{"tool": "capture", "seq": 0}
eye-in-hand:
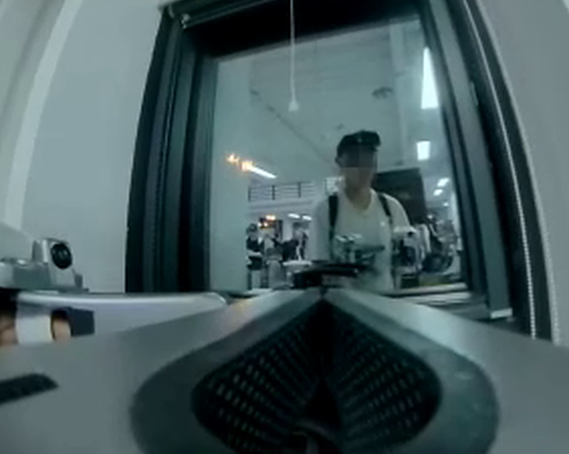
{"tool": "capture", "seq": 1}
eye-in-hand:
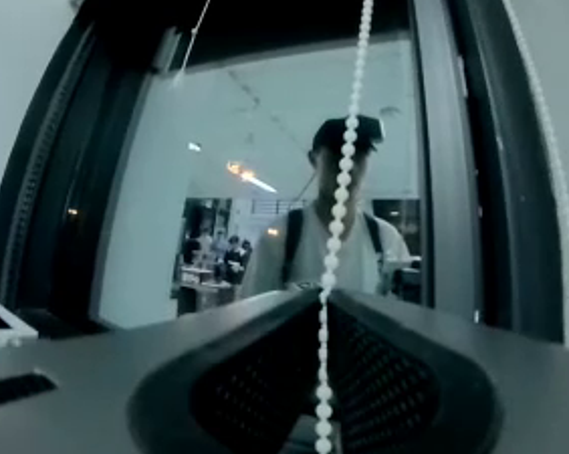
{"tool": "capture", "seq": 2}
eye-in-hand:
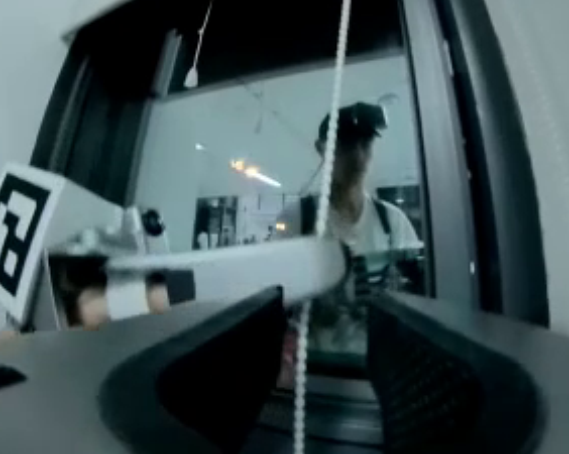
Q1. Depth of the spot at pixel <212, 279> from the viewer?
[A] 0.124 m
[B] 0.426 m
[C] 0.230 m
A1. A

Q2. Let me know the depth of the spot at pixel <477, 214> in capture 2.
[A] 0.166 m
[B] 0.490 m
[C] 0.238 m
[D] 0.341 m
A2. C

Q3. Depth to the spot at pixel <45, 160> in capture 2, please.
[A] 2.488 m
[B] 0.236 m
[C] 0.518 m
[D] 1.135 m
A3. C

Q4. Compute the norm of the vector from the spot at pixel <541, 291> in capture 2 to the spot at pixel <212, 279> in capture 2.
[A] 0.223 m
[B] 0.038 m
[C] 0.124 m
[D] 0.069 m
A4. A

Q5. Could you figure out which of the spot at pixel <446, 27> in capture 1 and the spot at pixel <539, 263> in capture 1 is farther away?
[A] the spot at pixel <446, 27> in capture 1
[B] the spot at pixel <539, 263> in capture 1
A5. A

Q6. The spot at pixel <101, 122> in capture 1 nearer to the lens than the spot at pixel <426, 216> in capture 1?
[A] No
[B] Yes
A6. A

